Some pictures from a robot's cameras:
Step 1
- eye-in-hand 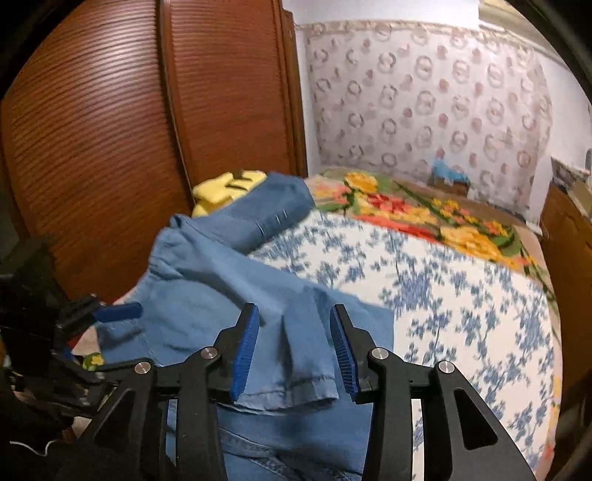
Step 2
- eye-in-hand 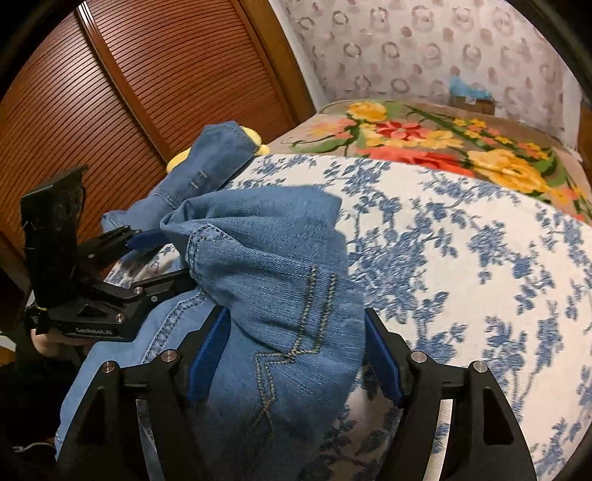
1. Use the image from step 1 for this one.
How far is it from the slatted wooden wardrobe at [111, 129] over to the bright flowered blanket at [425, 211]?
approx. 54 in
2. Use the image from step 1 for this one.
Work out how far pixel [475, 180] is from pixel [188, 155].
approx. 78 in
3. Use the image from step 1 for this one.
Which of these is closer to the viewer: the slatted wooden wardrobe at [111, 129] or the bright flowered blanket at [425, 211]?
the slatted wooden wardrobe
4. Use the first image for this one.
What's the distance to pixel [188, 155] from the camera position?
approx. 32 in
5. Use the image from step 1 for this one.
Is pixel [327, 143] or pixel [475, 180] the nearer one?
pixel [475, 180]
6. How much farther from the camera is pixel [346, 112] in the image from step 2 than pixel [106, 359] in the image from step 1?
34 in
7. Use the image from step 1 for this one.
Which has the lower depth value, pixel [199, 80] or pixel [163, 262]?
pixel [163, 262]
